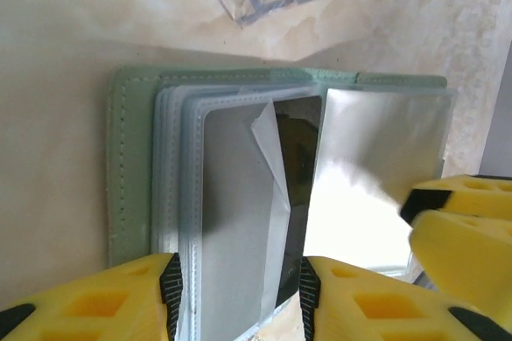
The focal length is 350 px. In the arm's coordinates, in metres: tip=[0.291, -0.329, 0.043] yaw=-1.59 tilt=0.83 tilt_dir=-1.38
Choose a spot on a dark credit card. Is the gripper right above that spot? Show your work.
Dark credit card: pixel (297, 162)
Spot straight below the gripper: (213, 253)
Gap right in the picture ≈ 0.038 m
Gap up in the picture ≈ 0.020 m
Picture right, in the arm's axes = (cos(yaw), sin(yaw)) = (cos(-1.59), sin(-1.59)) = (-0.019, -1.000)
Picture up, in the arm's axes = (-sin(yaw), cos(yaw)) = (1.000, -0.019)
Move = gap right * picture right + gap up * picture up = 0.038 * (-0.019, -1.000) + 0.020 * (1.000, -0.019) = (0.019, -0.038) m
Goal = tip + move = (0.291, -0.329) + (0.019, -0.038) = (0.310, -0.367) m
Distance to move = sqrt(0.019^2 + (-0.038)^2) = 0.042 m
Lined up (within 0.02 m)? 0.042 >= 0.02, so no
